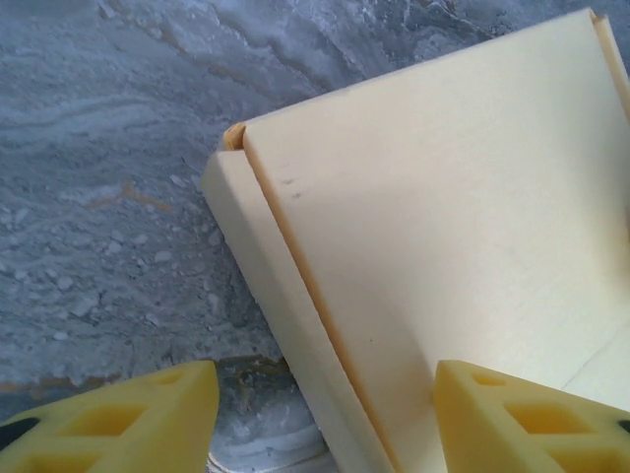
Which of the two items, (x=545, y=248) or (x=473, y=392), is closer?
(x=473, y=392)

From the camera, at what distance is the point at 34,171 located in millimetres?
99

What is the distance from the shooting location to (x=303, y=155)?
0.086 m

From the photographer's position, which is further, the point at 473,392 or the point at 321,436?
the point at 321,436

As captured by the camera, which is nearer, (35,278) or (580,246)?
(35,278)

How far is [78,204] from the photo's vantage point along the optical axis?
10.2 cm

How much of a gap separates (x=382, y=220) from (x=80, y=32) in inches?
3.88

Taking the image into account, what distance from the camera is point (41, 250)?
98 mm

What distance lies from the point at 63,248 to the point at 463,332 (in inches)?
4.23

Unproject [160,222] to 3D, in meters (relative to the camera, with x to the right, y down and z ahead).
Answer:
(-0.046, -0.004, 0.110)

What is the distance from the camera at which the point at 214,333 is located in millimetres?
114

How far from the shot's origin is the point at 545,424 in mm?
70

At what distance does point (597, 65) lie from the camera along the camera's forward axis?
0.471ft

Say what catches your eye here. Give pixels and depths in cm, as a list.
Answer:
- box [443, 227]: 10.3 cm

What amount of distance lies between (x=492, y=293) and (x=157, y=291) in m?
0.094

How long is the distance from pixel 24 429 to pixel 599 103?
0.627 feet

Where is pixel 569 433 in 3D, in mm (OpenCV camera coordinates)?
(43, 34, 65)

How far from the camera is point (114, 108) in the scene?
108mm
